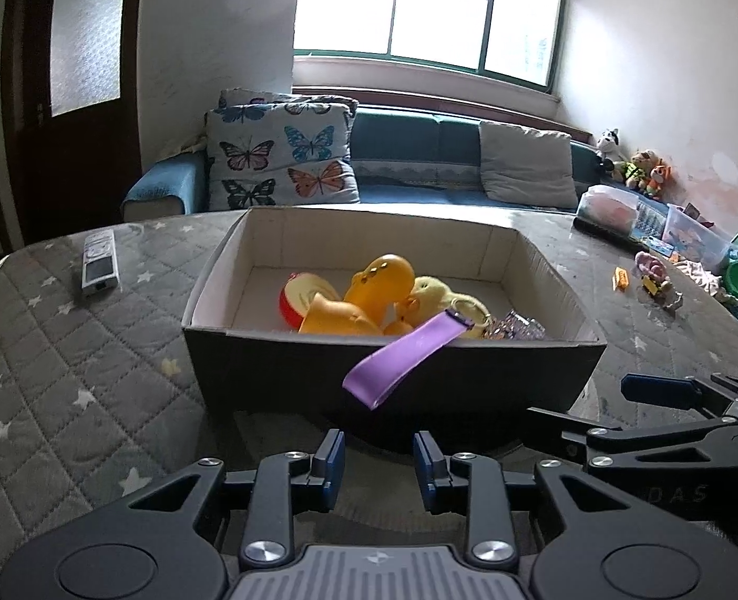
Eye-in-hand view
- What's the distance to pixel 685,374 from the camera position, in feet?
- 1.1 ft
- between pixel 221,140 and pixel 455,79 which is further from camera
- pixel 455,79
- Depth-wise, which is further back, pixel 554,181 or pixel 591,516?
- pixel 554,181
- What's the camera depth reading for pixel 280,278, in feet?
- 1.3 ft
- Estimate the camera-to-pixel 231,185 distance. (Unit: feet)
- 4.8 ft
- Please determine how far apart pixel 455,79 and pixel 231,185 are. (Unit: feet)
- 6.1 ft
